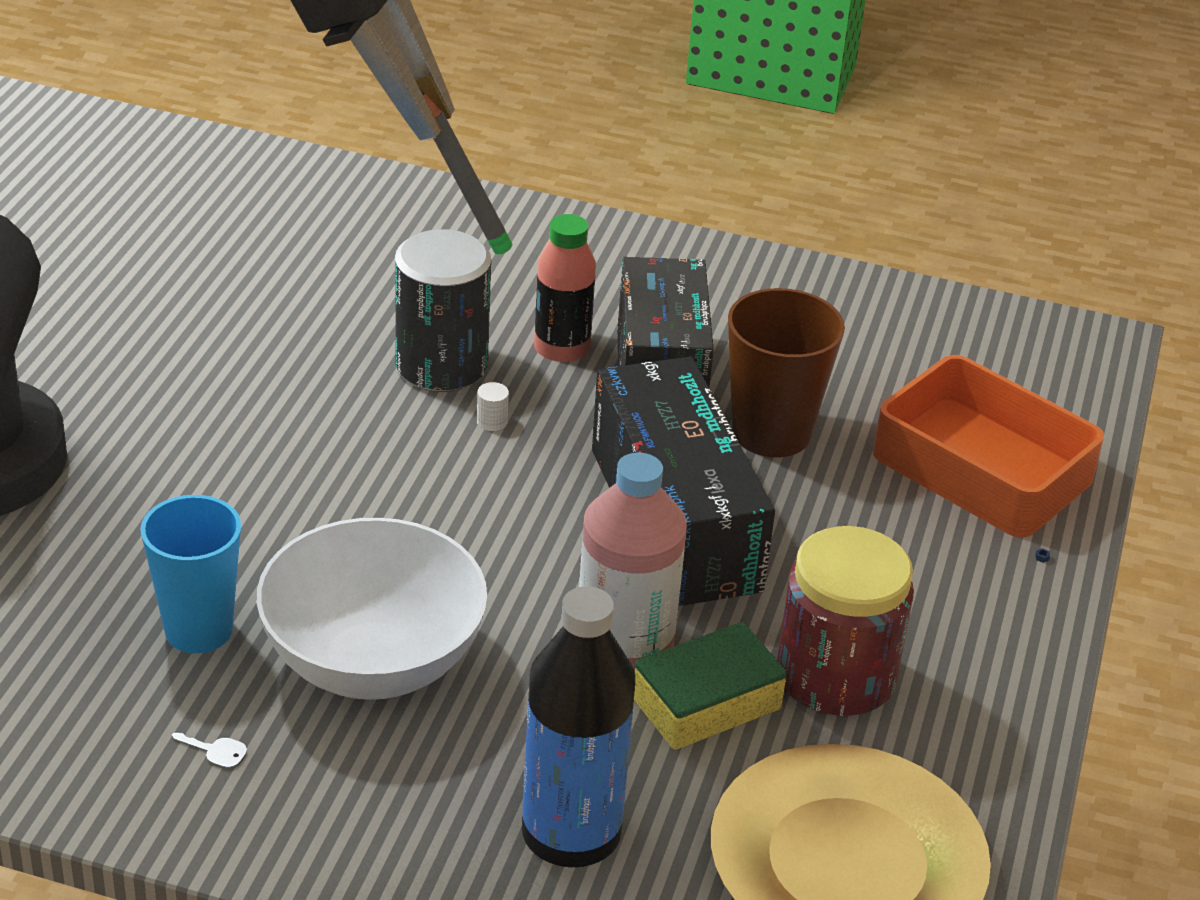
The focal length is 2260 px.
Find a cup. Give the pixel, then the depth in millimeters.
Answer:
[194,569], 1487 millimeters

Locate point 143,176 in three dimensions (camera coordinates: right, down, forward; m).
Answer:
(-0.405, -0.243, 2.006)

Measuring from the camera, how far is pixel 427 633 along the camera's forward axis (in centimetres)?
156.6

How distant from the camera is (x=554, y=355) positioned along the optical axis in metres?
1.825

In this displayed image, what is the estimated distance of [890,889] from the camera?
141.5cm

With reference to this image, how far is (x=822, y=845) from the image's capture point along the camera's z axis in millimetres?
1440

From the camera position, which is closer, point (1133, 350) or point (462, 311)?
point (462, 311)

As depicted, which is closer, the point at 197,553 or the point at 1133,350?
the point at 197,553

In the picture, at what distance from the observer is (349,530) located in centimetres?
157.2

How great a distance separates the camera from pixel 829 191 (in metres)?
3.389

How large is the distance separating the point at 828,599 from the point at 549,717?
0.751 feet

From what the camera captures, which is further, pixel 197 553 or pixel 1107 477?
pixel 1107 477

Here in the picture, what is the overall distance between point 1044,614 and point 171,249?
2.619 ft

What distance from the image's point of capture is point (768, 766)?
4.845 feet

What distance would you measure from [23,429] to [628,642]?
486 mm

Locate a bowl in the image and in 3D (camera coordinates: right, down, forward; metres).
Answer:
(371, 606), at (-0.160, 0.110, 1.582)

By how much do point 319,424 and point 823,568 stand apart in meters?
0.457

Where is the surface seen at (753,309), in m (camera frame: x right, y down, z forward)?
(0.118, -0.108, 1.738)

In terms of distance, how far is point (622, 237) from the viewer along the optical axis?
197.4 cm
